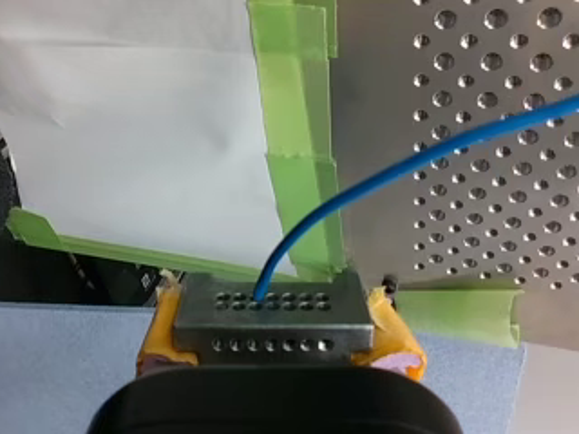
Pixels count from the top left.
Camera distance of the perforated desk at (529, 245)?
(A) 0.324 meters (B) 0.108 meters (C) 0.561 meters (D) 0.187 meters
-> A
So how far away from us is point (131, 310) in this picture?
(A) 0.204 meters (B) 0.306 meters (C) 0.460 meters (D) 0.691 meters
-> C
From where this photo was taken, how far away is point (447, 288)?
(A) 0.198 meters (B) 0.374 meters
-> B
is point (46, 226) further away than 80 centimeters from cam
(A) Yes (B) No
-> B
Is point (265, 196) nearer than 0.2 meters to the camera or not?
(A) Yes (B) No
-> B
